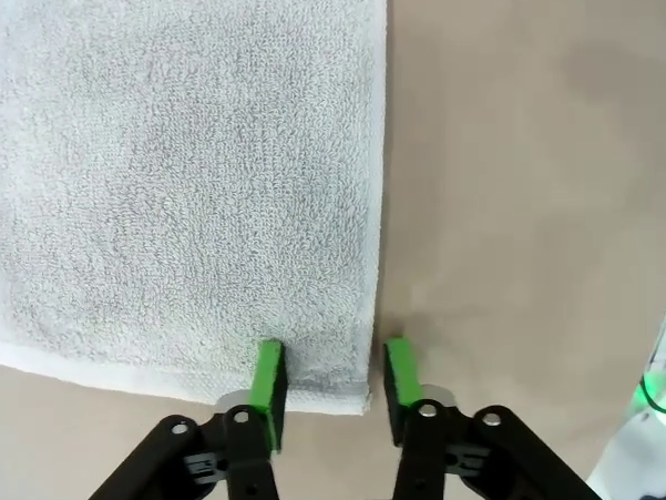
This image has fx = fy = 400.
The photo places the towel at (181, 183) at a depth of 13.3 cm.
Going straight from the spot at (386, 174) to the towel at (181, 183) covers 7.1 cm.
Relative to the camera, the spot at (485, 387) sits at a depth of 15.9 cm.
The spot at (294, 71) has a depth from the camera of 11.9 cm.
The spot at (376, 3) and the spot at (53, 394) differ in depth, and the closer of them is the spot at (376, 3).
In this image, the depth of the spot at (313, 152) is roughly 12.9 cm.
